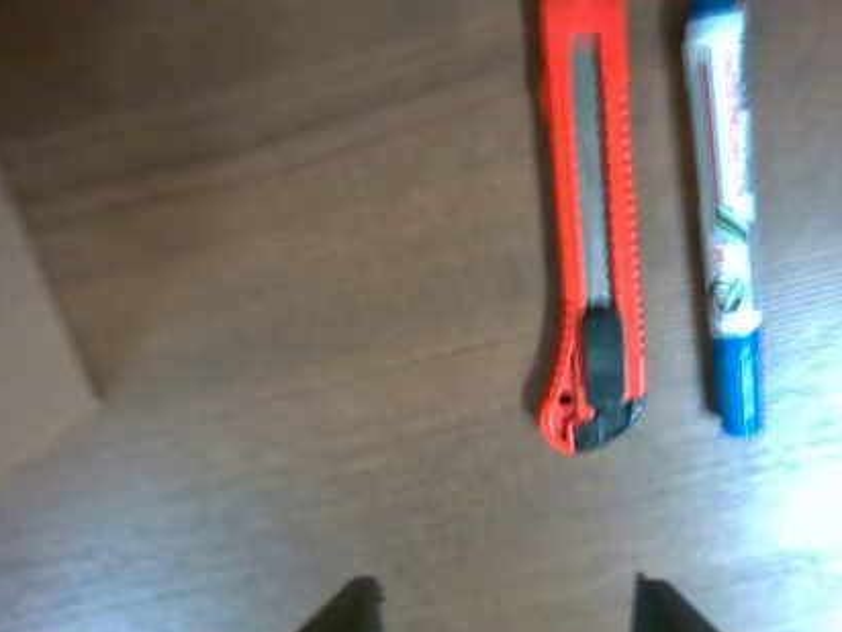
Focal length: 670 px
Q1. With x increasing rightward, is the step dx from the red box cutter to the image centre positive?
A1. No.

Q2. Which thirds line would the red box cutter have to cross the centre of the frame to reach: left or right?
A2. Left.

